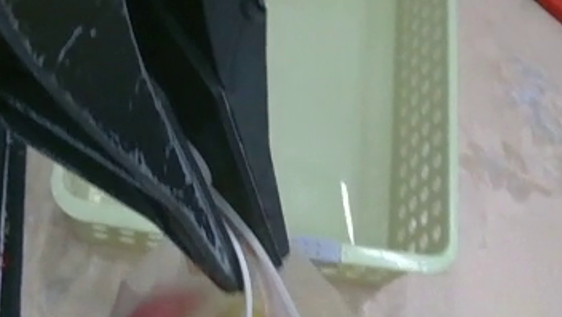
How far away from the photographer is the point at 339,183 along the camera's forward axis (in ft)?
1.503

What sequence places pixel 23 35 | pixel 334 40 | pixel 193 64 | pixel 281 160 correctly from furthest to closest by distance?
pixel 334 40, pixel 281 160, pixel 193 64, pixel 23 35

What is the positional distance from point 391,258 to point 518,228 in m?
0.163

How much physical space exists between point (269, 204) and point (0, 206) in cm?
27.6

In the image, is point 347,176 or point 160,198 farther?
point 347,176

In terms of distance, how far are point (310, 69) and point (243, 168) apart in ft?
1.101

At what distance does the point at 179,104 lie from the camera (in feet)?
0.504

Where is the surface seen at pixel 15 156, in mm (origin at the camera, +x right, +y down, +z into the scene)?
(-157, 0, 417)

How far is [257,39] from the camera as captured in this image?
0.149 metres

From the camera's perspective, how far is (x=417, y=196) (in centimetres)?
41.6

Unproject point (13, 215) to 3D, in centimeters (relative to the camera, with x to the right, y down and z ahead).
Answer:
(-15.3, 3.4, 40.3)

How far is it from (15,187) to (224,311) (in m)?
0.252

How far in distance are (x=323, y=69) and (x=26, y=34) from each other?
0.394 metres

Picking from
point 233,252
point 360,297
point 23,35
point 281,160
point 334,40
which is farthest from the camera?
point 334,40

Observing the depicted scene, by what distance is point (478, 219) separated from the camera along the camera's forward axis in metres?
0.472

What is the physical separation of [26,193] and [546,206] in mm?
350

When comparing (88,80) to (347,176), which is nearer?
(88,80)

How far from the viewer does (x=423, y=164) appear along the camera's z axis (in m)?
0.420

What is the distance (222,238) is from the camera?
0.175 meters

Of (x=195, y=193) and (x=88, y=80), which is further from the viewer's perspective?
(x=195, y=193)

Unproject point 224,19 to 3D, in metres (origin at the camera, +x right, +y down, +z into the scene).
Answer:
(-0.011, -0.027, 0.138)

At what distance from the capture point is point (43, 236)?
402 mm

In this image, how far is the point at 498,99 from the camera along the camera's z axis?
52.1 cm
